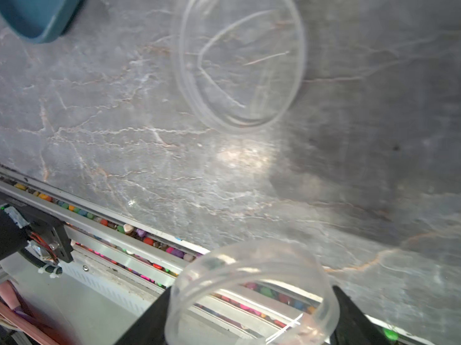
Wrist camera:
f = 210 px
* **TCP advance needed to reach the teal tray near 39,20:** 11 cm
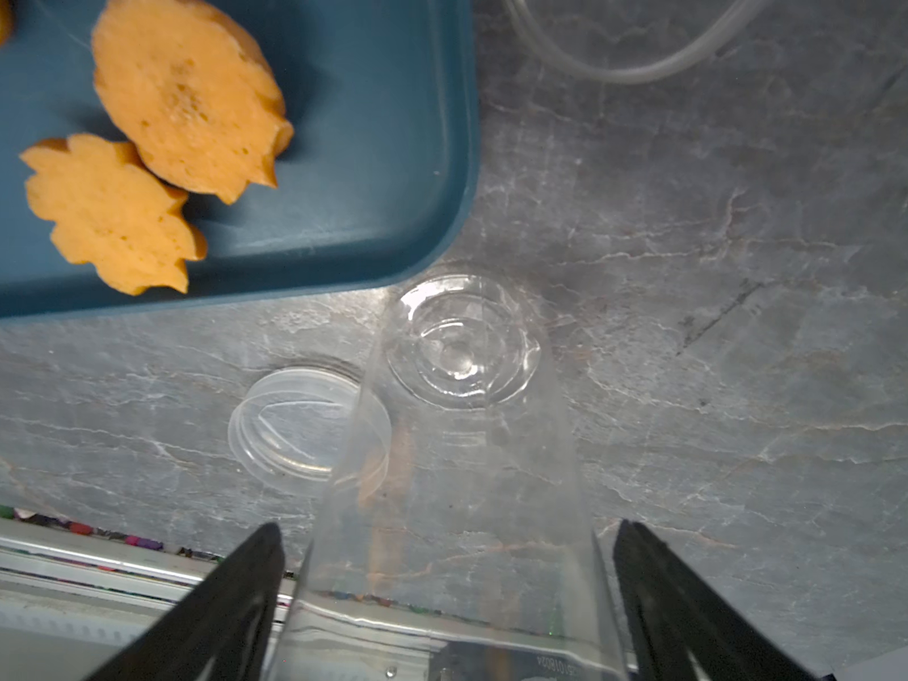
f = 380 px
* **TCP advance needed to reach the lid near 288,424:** 7 cm
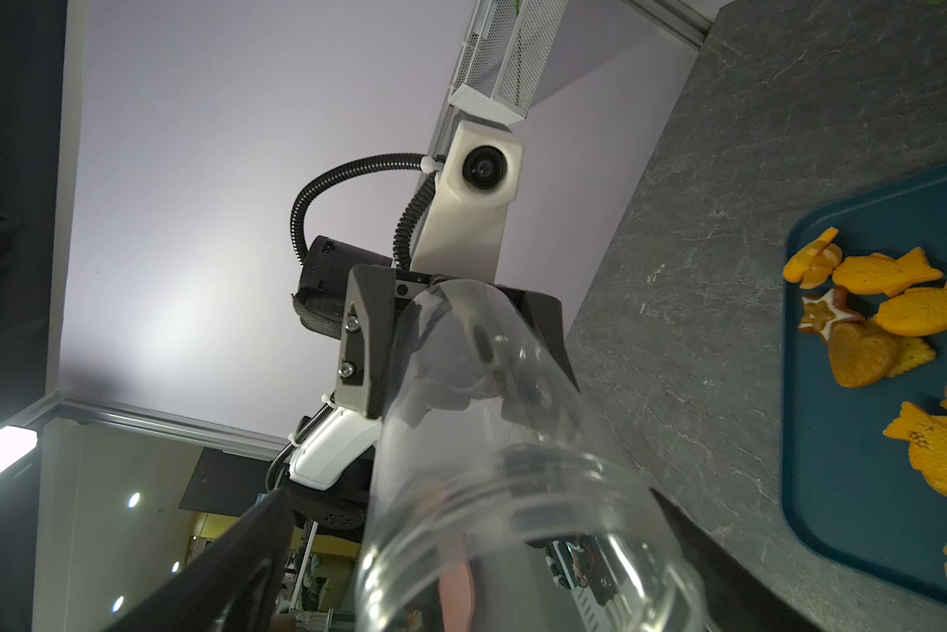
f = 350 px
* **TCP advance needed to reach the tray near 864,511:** 12 cm
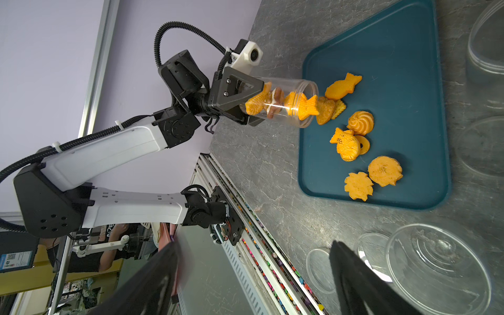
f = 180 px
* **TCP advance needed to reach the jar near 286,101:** 19 cm
